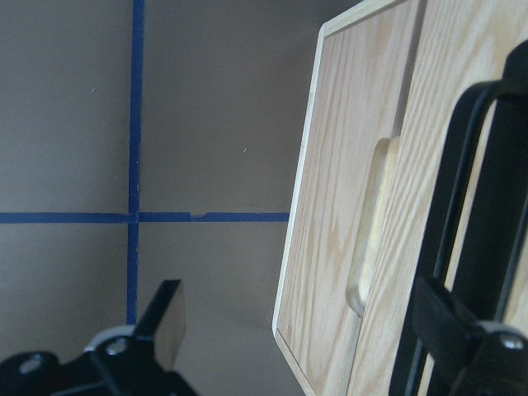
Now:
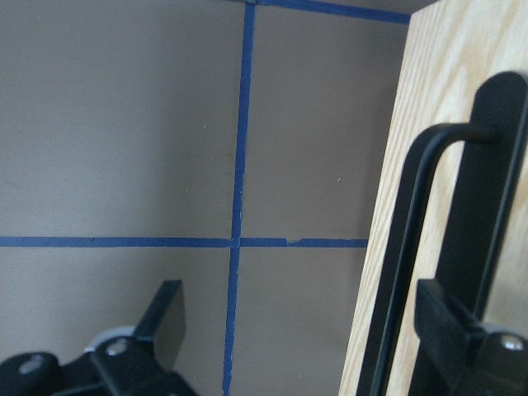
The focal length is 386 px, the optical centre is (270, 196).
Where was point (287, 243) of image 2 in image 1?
[191, 218]
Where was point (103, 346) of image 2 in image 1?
on the gripper
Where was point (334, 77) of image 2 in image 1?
[235, 40]
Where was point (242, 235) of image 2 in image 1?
[140, 210]
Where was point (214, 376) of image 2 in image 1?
hidden
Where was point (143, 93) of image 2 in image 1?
[19, 51]
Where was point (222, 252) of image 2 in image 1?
[119, 229]
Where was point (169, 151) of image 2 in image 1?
[52, 116]
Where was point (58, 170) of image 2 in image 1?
out of view
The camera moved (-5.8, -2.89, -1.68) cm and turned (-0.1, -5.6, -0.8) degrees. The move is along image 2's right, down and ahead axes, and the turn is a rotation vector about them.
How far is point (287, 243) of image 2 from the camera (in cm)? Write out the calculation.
In image 1: (191, 218)
Lens distortion: small
With the camera's turn undone = (191, 218) rotated by (0.1, 5.6, 0.8) degrees = (229, 216)
Parallax in x = 229 - 287 = -58 px
Pixels from centre = 229 - 270 = -41 px
Depth = (focal length · move right - pixels from centre · move ahead) / parallax = (386 · (-5.8) - (-41) · (-1.68)) / (-58) = (-2238.8 - 68.88) / (-58) = -2307.68 / (-58) = 39.8 cm
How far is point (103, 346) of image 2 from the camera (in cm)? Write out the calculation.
In image 1: it moves with the camera, so can't triangulate
Estimated depth ≈ 9.8 cm
